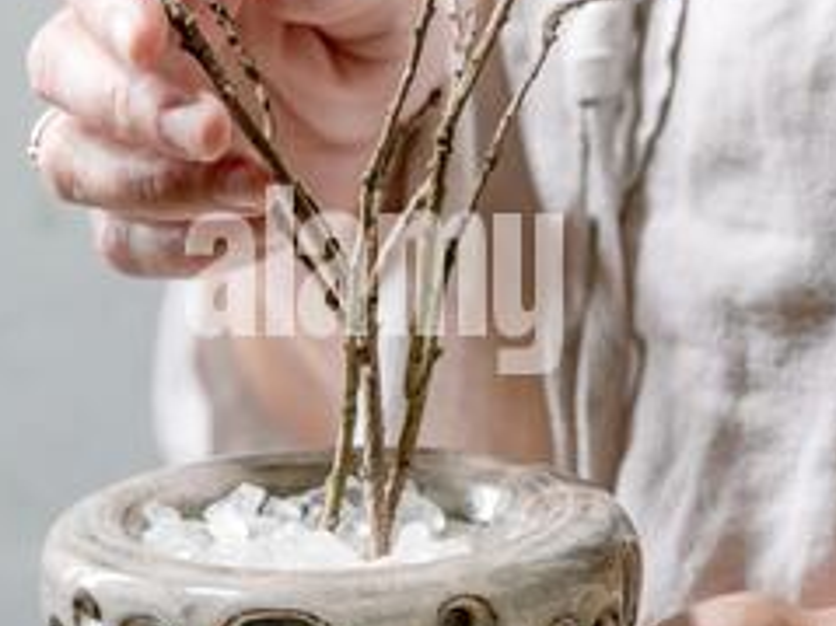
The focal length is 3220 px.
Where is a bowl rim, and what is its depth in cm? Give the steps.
Pixel: (183, 575)
Endpoints: (43, 547), (624, 512)
Size in pixels = √((624 - 43)² + (547 - 512)²) = 582 px
Actual size ≈ 14.9 cm
Depth = focal length · actual size / size in pixels = 3220 · 14.9 / 582 = 82.4 cm
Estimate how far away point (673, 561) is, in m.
0.991
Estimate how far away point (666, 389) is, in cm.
98.0
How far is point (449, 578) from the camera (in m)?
0.786
